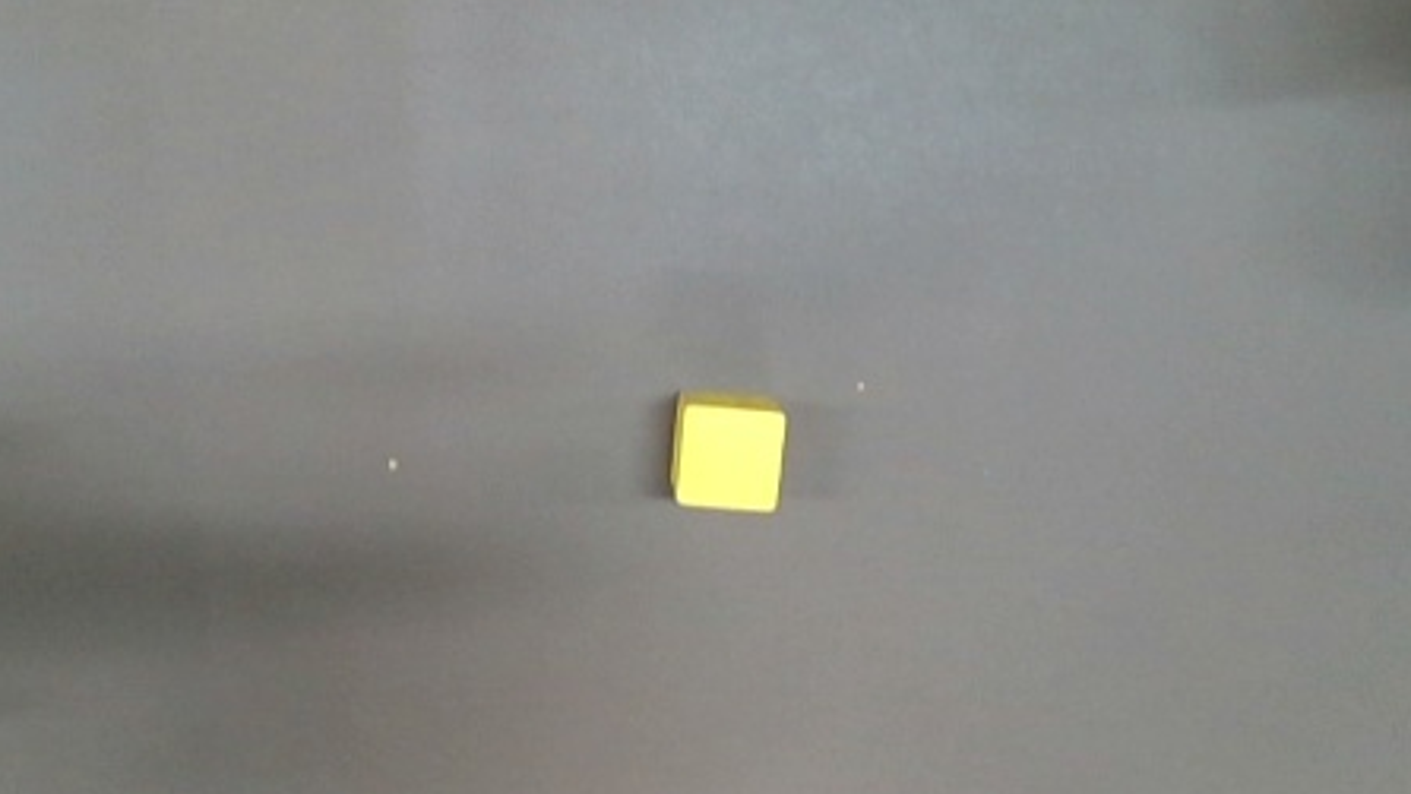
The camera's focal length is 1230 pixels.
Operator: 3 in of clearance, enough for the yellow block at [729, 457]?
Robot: yes
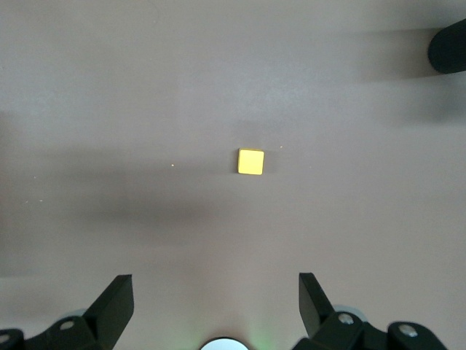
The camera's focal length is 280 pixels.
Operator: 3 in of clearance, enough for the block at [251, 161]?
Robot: yes
